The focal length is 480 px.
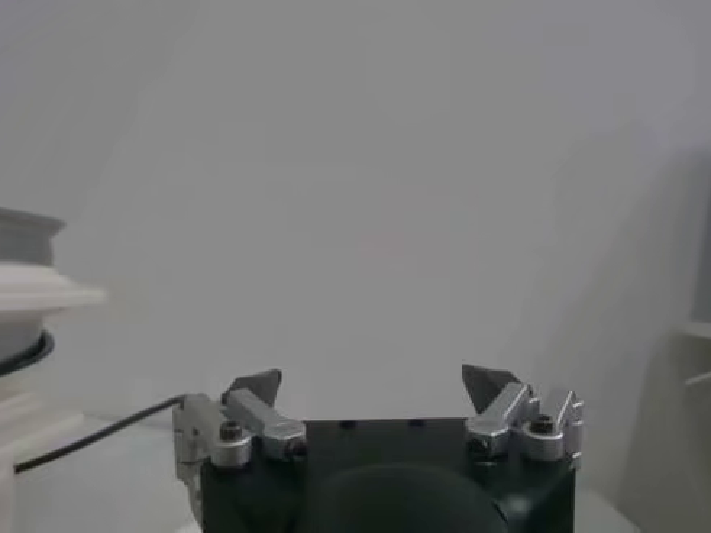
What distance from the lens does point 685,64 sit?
580mm

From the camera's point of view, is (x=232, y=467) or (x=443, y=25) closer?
(x=232, y=467)

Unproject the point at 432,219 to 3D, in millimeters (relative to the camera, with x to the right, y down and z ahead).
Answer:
(89, -55, 556)

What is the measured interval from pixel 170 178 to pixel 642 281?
1.860ft

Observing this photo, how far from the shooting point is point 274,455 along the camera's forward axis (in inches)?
5.83

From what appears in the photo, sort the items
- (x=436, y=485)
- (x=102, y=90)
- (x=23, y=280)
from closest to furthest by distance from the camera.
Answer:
(x=436, y=485), (x=23, y=280), (x=102, y=90)

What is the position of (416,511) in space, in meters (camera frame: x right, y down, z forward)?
(0.015, 0.062, 0.118)

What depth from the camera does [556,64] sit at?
1.866 feet

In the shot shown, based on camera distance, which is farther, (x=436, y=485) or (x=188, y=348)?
(x=188, y=348)

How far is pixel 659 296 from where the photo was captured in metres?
0.569

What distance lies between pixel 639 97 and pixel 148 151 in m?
0.583

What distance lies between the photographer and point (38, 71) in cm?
51.9

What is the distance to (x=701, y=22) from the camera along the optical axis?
0.582 metres

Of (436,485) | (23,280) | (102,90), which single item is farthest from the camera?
(102,90)

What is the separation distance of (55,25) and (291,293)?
1.264ft

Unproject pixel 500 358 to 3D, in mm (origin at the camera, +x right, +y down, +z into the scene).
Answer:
(170, 108, 558)

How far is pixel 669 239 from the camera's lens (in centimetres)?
57.2

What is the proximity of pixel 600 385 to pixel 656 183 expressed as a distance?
255mm

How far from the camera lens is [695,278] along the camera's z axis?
1.875 feet

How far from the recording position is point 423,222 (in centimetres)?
55.6

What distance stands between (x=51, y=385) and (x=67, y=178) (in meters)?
0.232

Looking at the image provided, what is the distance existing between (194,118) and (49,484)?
0.384 metres

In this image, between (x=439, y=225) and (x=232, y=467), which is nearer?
(x=232, y=467)
